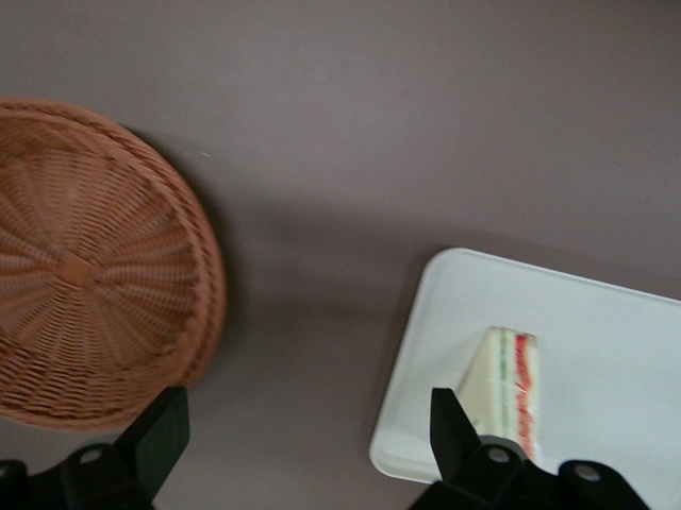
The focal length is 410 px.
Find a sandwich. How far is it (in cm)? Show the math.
Position in the image: (505, 383)
Edge pixels: (497, 327), (497, 437)
Apparent size = 437 − 327 = 110 px
Actual size ≈ 10.6 cm
Depth = focal length × actual size / apparent size = 410 × 10.6 / 110 = 39.5 cm
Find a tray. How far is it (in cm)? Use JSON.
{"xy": [607, 340], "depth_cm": 42.6}
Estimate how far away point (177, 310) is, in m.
0.397
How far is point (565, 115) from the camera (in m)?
0.371
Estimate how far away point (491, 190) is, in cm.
38.8
